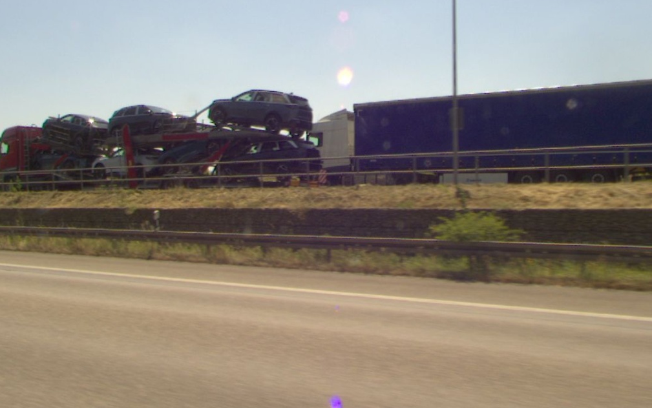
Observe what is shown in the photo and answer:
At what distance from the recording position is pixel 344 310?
933cm

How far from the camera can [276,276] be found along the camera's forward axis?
13.9 metres

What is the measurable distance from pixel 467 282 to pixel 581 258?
2223mm

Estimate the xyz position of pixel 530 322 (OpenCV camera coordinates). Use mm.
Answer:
(2735, 1525, 8481)

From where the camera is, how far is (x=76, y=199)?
26.8 m

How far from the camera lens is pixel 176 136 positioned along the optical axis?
27.9 meters

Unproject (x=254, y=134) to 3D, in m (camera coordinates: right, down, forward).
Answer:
(-2.90, -2.67, 25.63)

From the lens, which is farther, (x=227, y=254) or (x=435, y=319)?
(x=227, y=254)

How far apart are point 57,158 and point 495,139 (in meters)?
22.2

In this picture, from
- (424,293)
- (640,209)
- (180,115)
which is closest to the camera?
(424,293)

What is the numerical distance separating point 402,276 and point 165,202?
493 inches

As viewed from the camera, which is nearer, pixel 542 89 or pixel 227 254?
pixel 227 254

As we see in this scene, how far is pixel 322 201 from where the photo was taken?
19.9 m

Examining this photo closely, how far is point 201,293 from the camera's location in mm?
11211

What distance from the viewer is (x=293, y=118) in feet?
83.1

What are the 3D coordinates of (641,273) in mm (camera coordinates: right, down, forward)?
(5934, 1258, 11861)

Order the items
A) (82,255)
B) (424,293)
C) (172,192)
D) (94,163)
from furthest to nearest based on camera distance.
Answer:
(94,163)
(172,192)
(82,255)
(424,293)

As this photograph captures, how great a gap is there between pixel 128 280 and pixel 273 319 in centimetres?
573

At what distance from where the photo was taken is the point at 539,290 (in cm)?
1161

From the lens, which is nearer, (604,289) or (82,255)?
(604,289)

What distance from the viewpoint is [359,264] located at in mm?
14780

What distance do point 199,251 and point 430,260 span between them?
670cm

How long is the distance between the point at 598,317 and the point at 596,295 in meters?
2.37
